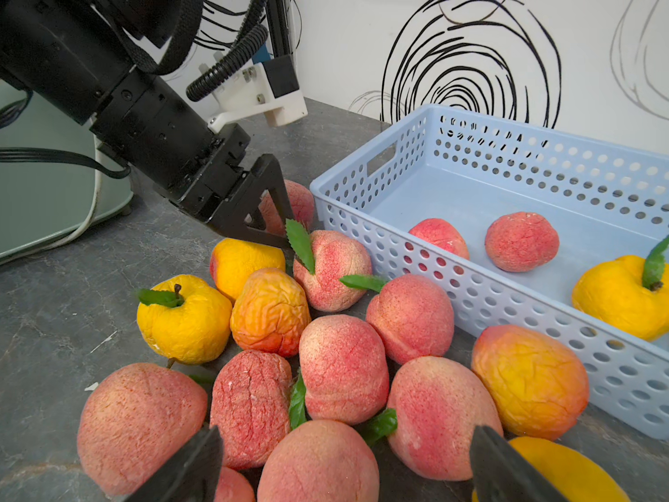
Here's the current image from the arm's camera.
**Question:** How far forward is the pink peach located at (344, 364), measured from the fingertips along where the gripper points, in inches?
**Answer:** The gripper's remaining advance to be level with the pink peach located at (344, 364) is 3.3 inches.

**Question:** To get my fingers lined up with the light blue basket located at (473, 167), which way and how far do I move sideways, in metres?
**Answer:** The side-to-side move that centers the gripper on the light blue basket located at (473, 167) is 0.178 metres to the right.

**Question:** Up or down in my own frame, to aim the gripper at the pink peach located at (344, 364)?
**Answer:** In the end effector's frame, the vertical direction toward the pink peach located at (344, 364) is down.

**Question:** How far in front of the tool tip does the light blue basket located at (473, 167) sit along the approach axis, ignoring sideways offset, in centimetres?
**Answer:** Only counting the approach direction, the light blue basket located at (473, 167) is forward of the fingertip plane by 38.3 centimetres.

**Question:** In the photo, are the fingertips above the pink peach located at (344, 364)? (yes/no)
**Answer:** No.

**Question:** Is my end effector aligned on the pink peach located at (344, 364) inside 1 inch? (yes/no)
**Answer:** no

